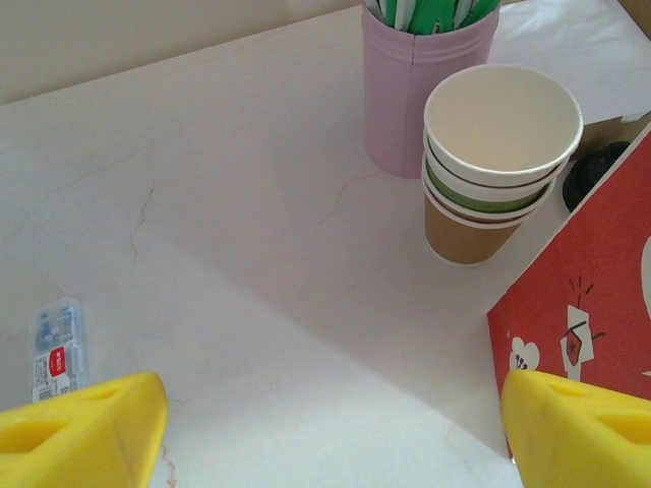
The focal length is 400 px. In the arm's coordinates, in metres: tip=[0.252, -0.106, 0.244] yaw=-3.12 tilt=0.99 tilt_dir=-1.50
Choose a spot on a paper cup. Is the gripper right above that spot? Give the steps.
Paper cup: at (502, 124)
Where the gripper would land: (359, 454)
Offset right in the picture: about 0.112 m
Offset up in the picture: about 0.198 m
Picture right, in the arm's axes = (cos(yaw), sin(yaw)) = (cos(-3.12), sin(-3.12)) = (-1.000, -0.022)
Picture up, in the arm's axes = (-sin(yaw), cos(yaw)) = (0.022, -1.000)
Move = offset right * picture right + offset up * picture up = 0.112 * (-1.000, -0.022) + 0.198 * (0.022, -1.000) = (-0.108, -0.200) m
Target = tip + move = (0.252, -0.106) + (-0.108, -0.200) = (0.144, -0.306) m
Distance to move = sqrt((-0.108)^2 + (-0.200)^2) = 0.227 m
Lined up (within 0.02 m)? 0.227 >= 0.02, so no
